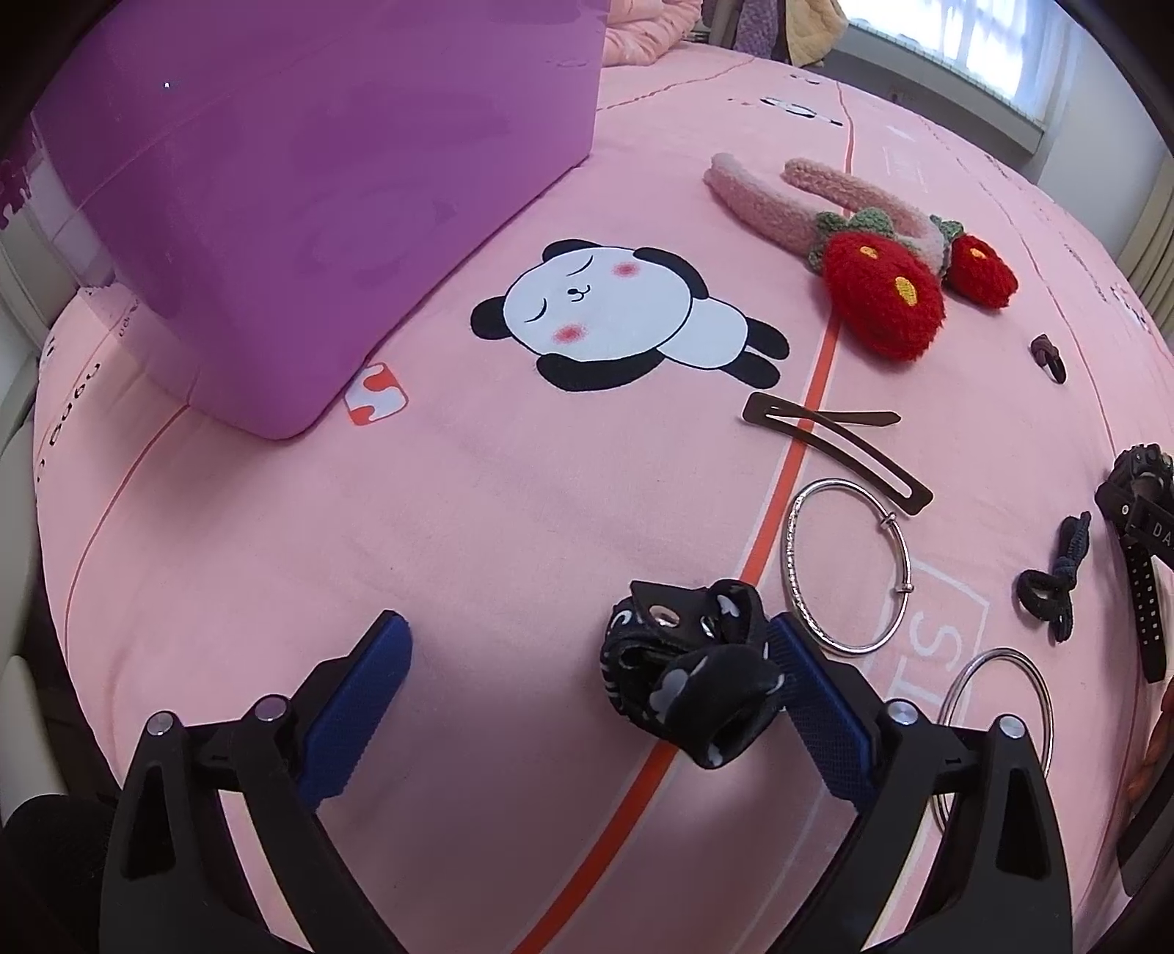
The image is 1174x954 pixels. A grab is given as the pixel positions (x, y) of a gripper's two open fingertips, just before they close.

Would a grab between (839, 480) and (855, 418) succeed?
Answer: Yes

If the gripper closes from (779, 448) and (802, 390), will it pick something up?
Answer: No

